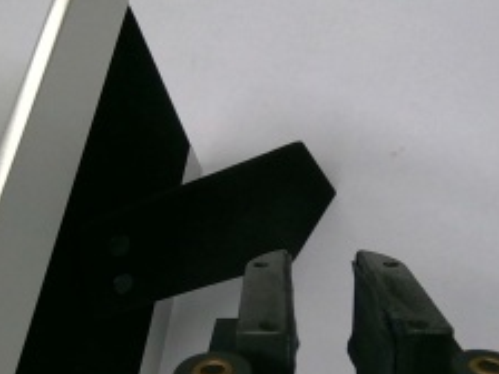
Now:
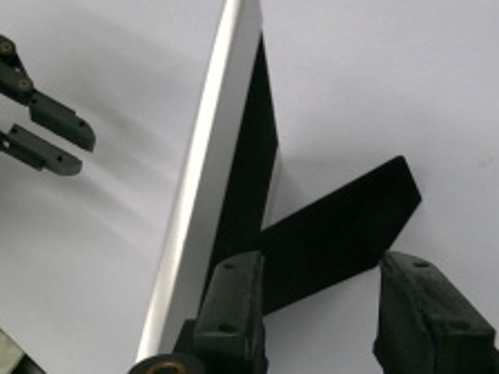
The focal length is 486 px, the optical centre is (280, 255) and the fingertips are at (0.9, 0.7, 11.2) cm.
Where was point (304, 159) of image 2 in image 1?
[221, 161]
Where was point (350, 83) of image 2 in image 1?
[267, 89]
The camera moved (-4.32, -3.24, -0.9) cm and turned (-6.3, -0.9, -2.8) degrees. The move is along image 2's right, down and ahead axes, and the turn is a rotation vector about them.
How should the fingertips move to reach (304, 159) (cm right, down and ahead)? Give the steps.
Match in image 1: (221, 161)
Lens distortion: small
Without the rotation = (221, 161) rotated by (6.3, 0.9, 2.8) degrees = (233, 102)
Shift in x = 233 - 304 = -71 px
Pixels from centre = 233 - 280 = -47 px
Depth = (focal length × move right - pixels from centre × move ahead) / shift = (486 × (-4.32) - (-47) × (-0.9)) / (-71) = (-2099.52 - 42.3) / (-71) = -2141.82 / (-71) = 30.2 cm
Right of the camera = (x - centre x) × depth / focal length = (304 - 280) × 30.2 / 486 = 1.5 cm
Down from the camera = (y - centre y) × depth / focal length = (159 - 255) × 30.2 / 486 = -6.0 cm
Offset = (right, down, depth) - fingertips = (1.5, -6.0, 30.2) - (0.9, 0.7, 11.2) = (0.6, -6.7, 19.0) cm
Between the fingers? no
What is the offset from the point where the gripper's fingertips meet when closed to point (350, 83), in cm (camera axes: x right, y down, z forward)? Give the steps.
Match in image 1: (267, 89)
Lens distortion: small
Without the rotation = (267, 89) rotated by (6.3, 0.9, 2.8) degrees = (284, 27)
Shift in x = 284 - 350 = -66 px
Pixels from centre = 284 - 280 = 4 px
Depth = (focal length × move right - pixels from centre × move ahead) / shift = (486 × (-4.32) - 4 × (-0.9)) / (-66) = (-2099.52 - (-3.6)) / (-66) = -2095.92 / (-66) = 31.8 cm
Right of the camera = (x - centre x) × depth / focal length = (350 - 280) × 31.8 / 486 = 4.6 cm
Down from the camera = (y - centre y) × depth / focal length = (83 - 255) × 31.8 / 486 = -11.3 cm
Offset = (right, down, depth) - fingertips = (4.6, -11.3, 31.8) - (0.9, 0.7, 11.2) = (3.7, -12.0, 20.6) cm
Between the fingers? no
